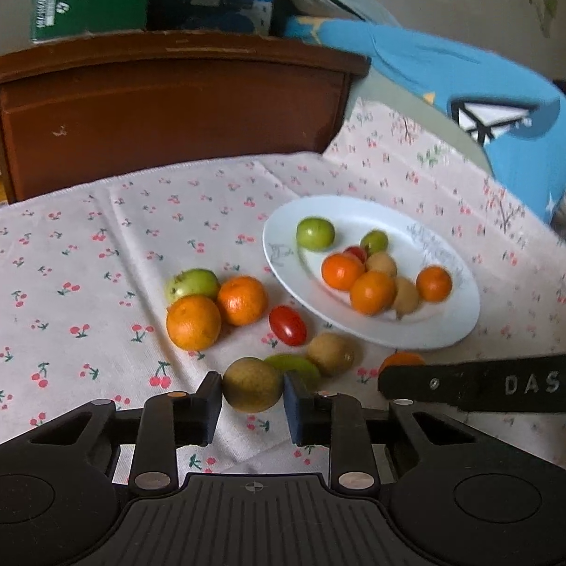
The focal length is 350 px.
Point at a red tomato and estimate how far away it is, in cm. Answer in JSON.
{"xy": [287, 324], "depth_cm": 21.7}
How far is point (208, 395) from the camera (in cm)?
11.8
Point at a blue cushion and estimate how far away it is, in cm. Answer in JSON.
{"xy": [487, 109], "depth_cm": 27.5}
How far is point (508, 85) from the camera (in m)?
0.24
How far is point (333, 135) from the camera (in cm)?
47.1
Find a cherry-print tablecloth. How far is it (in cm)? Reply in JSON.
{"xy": [21, 299], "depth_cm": 21.8}
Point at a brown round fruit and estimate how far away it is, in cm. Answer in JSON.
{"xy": [252, 384], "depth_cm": 14.5}
